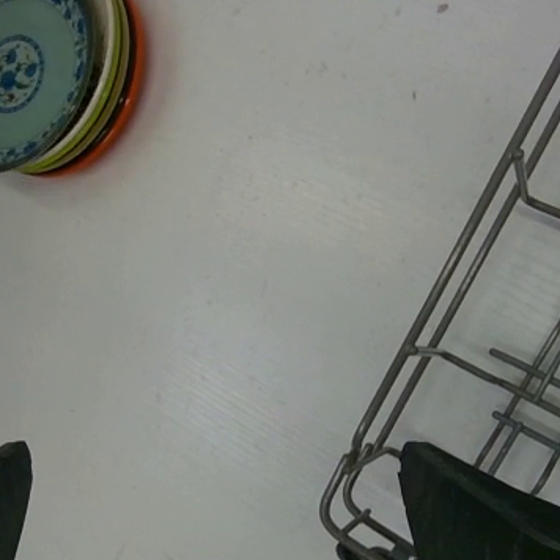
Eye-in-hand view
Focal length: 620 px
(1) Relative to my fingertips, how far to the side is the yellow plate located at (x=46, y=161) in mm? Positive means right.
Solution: -111
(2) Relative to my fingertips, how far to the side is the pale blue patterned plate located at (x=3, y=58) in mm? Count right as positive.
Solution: -145
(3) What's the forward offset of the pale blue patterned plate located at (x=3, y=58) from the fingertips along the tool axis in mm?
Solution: 360
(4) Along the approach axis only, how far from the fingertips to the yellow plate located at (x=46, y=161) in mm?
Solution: 291
